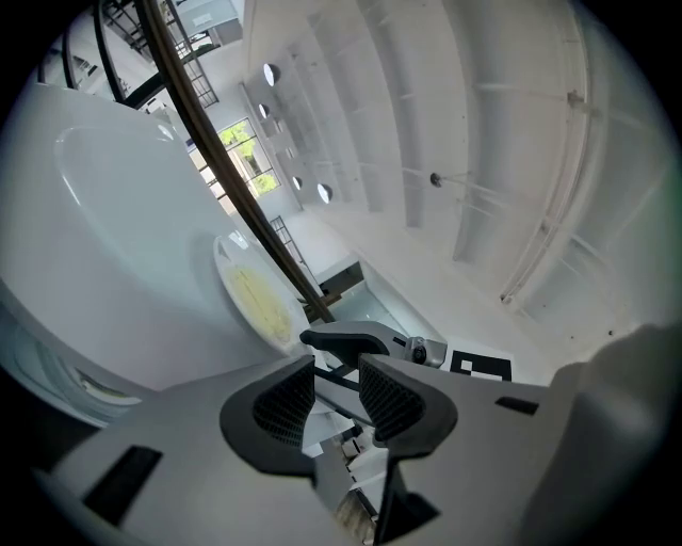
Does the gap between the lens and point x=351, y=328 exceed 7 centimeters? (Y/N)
Y
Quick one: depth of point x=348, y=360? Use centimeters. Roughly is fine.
About 18 centimeters
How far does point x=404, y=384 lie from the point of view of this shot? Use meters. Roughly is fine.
About 0.06 meters
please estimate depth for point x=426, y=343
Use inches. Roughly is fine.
About 5 inches
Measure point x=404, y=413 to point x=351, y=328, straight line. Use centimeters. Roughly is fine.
About 12 centimeters
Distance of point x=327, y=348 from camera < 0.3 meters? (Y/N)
Y
